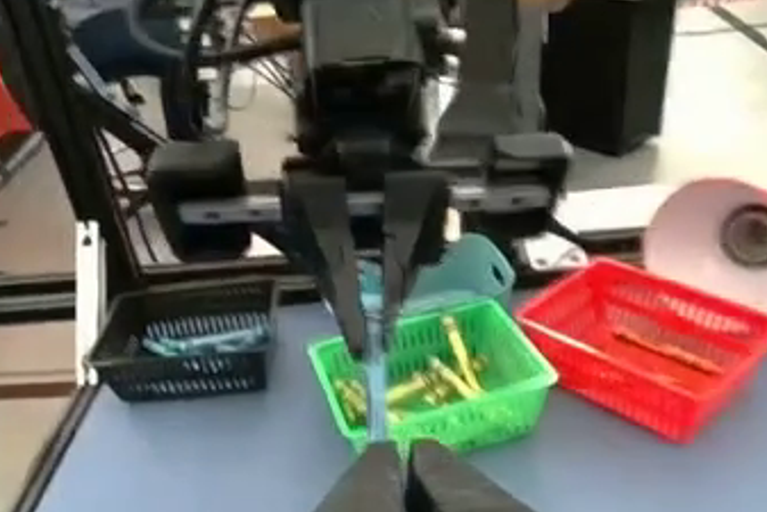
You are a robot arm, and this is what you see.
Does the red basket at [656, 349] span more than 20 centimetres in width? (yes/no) No
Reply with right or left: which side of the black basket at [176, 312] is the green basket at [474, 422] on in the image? right
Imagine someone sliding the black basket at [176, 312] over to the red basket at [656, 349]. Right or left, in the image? right
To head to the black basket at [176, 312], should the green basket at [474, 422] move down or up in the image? up
